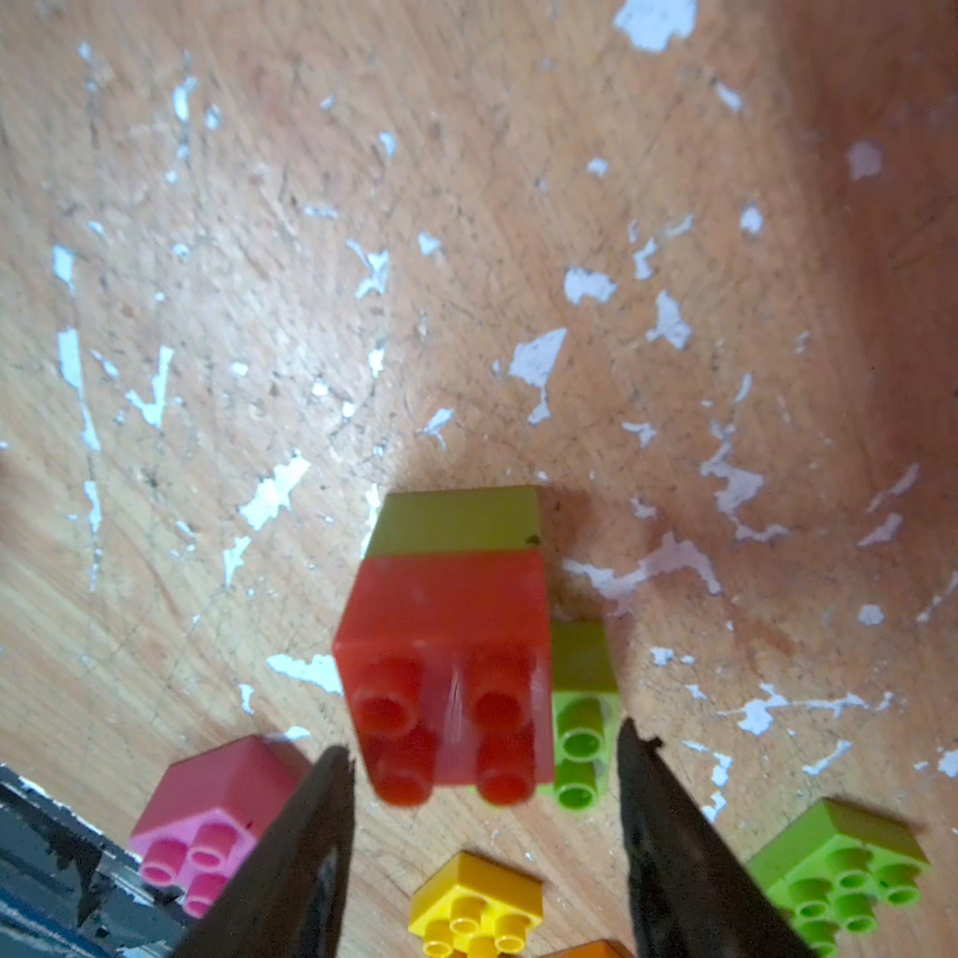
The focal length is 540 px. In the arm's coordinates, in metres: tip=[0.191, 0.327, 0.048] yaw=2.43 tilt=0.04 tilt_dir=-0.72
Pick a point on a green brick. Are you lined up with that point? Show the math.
Green brick: at (459, 519)
Going straight down, the gripper lands at: (499, 632)
Gap right in the image ~ -0.008 m
Gap up in the image ~ 0.035 m
Image right, in the arm's axes = (cos(yaw), sin(yaw)) = (cos(2.43), sin(2.43)) = (-0.757, 0.653)
Image up, in the arm's axes = (-sin(yaw), cos(yaw)) = (-0.653, -0.757)
Move = gap right * image right + gap up * image up = -0.008 * (-0.757, 0.653) + 0.035 * (-0.653, -0.757) = (-0.017, -0.032) m
New position = tip + move = (0.191, 0.327) + (-0.017, -0.032) = (0.174, 0.295) m
Distance to move = sqrt((-0.017)**2 + (-0.032)**2) = 0.036 m
Lined up (within 0.02 m)? 0.036 >= 0.02, so no
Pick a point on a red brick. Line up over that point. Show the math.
Red brick: at (451, 664)
Going straight down, the gripper lands at: (499, 632)
Gap right in the image ~ -0.006 m
Gap up in the image ~ 0.030 m (as if seen from straight overhead; perspective puts the point's pixel below the landing spot)
Image right, in the arm's axes = (cos(yaw), sin(yaw)) = (cos(2.43), sin(2.43)) = (-0.757, 0.653)
Image up, in the arm's axes = (-sin(yaw), cos(yaw)) = (-0.653, -0.757)
Move = gap right * image right + gap up * image up = -0.006 * (-0.757, 0.653) + 0.030 * (-0.653, -0.757) = (-0.015, -0.027) m
New position = tip + move = (0.191, 0.327) + (-0.015, -0.027) = (0.176, 0.300) m
Distance to move = sqrt((-0.015)**2 + (-0.027)**2) = 0.031 m
Lined up before the move (within 0.02 m)? 0.031 >= 0.02, so no
